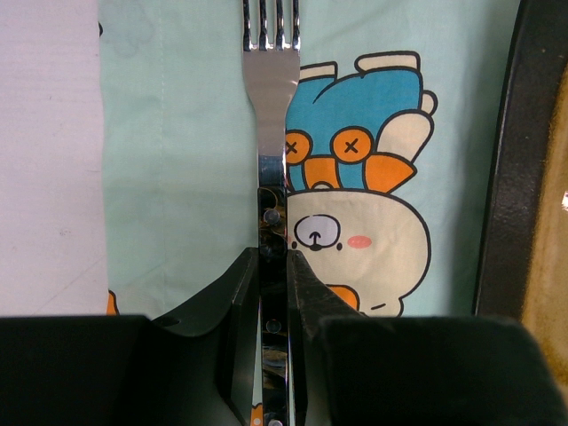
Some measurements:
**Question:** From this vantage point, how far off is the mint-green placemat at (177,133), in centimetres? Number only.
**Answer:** 15.4

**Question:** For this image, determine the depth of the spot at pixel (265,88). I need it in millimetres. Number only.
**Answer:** 141

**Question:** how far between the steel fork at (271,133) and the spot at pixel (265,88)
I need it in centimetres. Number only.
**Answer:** 1.8

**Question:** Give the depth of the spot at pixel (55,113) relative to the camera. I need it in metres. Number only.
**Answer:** 0.160

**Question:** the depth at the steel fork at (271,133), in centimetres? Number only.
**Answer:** 14.3

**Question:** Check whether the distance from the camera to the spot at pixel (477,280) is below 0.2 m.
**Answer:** Yes

